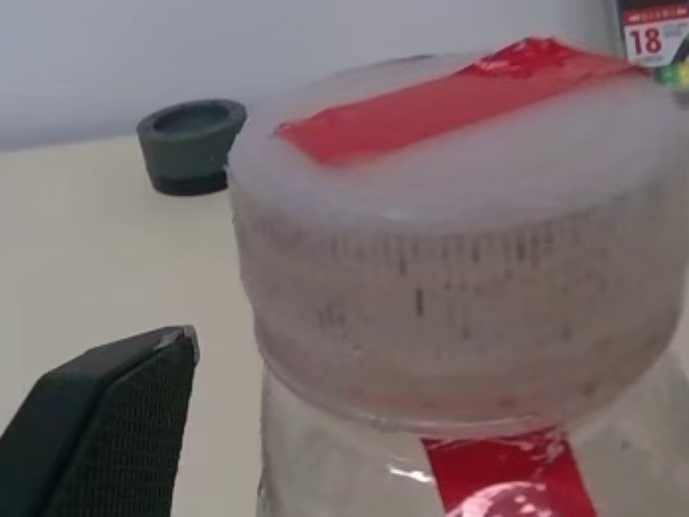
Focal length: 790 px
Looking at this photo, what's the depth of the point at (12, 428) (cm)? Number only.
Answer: 7.2
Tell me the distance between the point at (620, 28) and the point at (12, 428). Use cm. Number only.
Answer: 49.8
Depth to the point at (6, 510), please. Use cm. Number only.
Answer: 6.3
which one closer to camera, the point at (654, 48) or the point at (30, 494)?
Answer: point at (30, 494)
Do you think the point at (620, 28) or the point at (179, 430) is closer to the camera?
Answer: point at (179, 430)
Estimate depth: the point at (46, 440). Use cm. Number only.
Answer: 7.0
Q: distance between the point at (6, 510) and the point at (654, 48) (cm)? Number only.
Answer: 51.0
